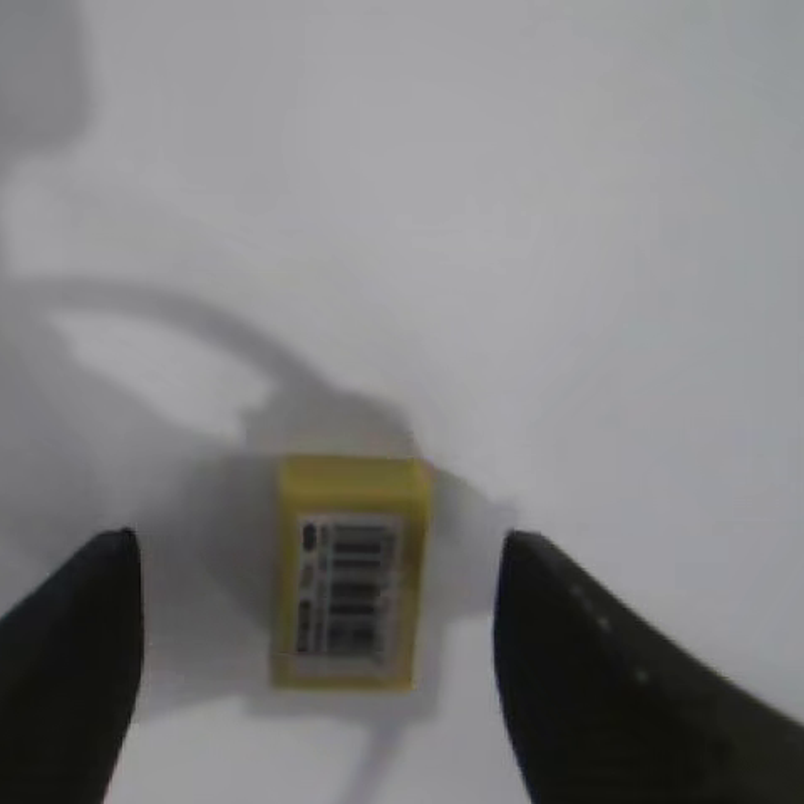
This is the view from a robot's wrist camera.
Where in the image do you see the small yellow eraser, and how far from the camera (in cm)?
(349, 575), 11.8cm

